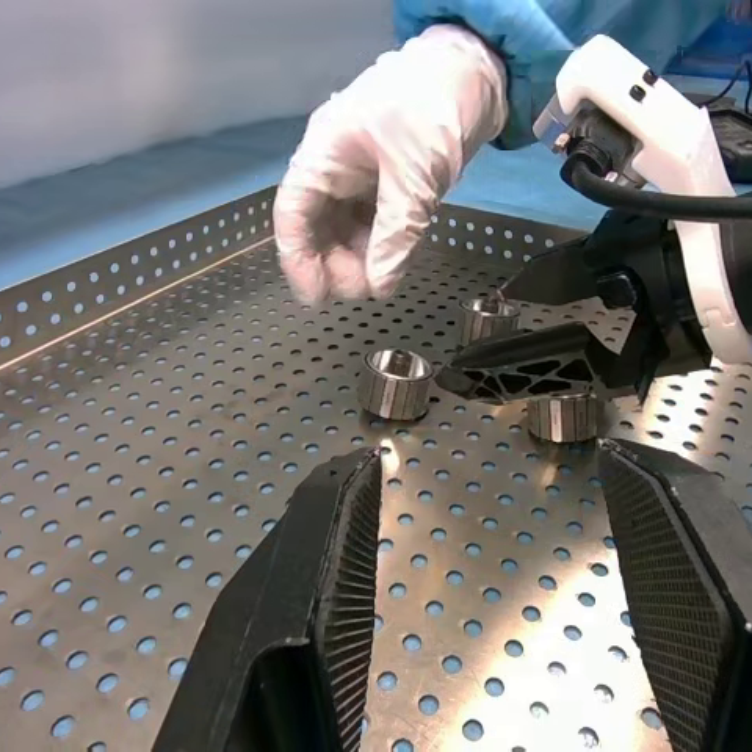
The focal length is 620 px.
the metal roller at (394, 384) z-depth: 12 inches
